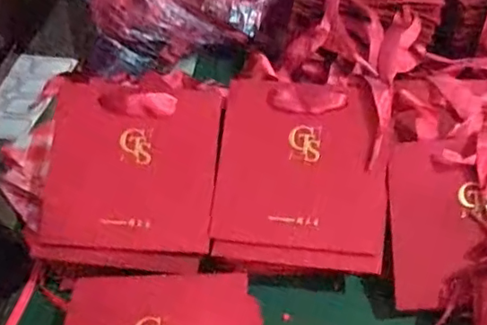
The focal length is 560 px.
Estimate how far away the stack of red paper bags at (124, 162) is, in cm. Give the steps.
Edge pixels: (26, 229), (209, 229)
Real span ≈ 15.7 cm
Apparent span = 209 - 26 = 183 px
Distance from the camera = focal length · real span / apparent span = 560 · 15.7 / 183 = 48.0 cm
